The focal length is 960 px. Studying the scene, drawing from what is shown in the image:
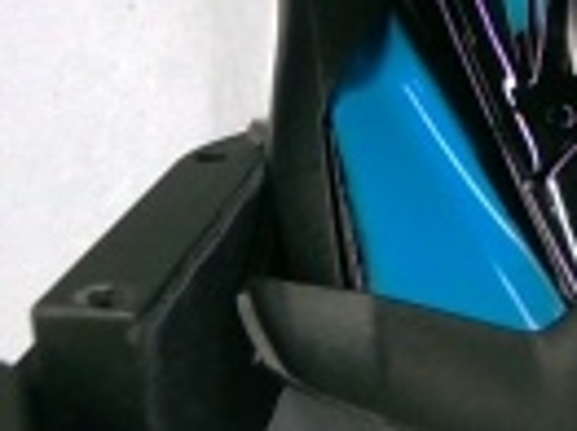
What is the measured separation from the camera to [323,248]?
7.2 cm

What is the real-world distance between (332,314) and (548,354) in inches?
0.62

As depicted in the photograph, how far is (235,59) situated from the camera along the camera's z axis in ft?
0.42

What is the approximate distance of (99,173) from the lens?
0.12 metres

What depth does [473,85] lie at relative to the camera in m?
0.07

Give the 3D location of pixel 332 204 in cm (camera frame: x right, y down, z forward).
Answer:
(0.3, -0.1, 7.3)

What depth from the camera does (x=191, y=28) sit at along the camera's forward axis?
13.0 centimetres

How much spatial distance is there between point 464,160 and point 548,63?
1.0 cm

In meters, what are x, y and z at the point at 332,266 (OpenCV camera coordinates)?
(0.003, 0.004, 0.071)

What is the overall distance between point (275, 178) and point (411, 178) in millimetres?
12

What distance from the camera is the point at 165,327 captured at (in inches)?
2.64

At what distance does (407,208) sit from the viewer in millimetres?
72

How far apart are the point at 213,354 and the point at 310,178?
0.048 feet

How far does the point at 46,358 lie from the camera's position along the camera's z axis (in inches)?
2.70

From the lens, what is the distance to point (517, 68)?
7.4cm

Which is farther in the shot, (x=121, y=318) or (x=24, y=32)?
(x=24, y=32)

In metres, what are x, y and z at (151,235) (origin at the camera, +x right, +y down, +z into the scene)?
(-0.009, 0.001, 0.075)

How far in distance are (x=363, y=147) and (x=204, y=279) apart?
0.01 meters

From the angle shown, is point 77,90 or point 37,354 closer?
point 37,354
